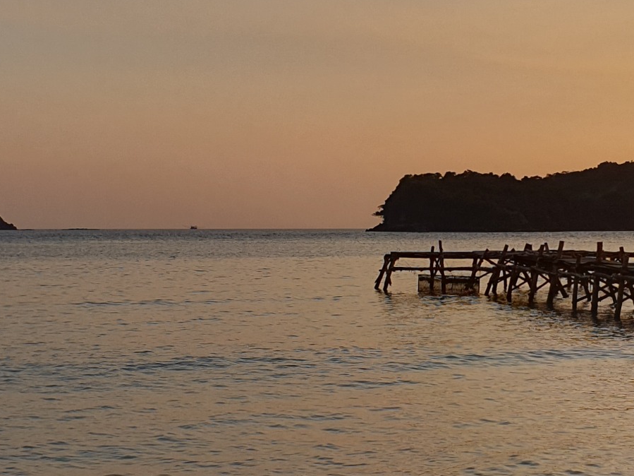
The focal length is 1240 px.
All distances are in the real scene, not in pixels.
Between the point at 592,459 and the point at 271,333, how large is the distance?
80.4 feet

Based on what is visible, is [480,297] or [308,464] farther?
[480,297]

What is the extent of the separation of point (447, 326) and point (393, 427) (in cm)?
2288

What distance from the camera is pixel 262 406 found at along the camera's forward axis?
2323 centimetres

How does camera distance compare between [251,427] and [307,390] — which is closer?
[251,427]

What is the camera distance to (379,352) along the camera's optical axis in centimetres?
3351

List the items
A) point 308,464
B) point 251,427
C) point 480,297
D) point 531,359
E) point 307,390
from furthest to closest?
1. point 480,297
2. point 531,359
3. point 307,390
4. point 251,427
5. point 308,464

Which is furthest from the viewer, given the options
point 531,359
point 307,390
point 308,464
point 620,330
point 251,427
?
point 620,330

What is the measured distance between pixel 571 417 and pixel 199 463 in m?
6.67

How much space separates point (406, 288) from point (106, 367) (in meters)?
39.0

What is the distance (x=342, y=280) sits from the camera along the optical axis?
78.4 metres

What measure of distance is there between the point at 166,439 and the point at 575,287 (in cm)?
3392

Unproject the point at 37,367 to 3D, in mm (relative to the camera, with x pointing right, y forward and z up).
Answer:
(-6638, 31760, -3180)

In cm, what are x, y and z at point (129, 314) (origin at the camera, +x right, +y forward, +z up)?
(-714, 5051, -303)

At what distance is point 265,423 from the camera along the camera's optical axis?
68.9ft

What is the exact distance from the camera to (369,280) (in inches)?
3132

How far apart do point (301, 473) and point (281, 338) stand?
22269 mm

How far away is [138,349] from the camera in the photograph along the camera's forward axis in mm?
35945

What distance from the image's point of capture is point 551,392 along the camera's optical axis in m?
24.3

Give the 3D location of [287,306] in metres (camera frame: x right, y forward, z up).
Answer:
(-1.15, 54.15, -2.95)

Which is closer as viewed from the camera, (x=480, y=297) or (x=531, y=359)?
(x=531, y=359)

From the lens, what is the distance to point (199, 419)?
21.8m

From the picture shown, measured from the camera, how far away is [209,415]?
22.3 m
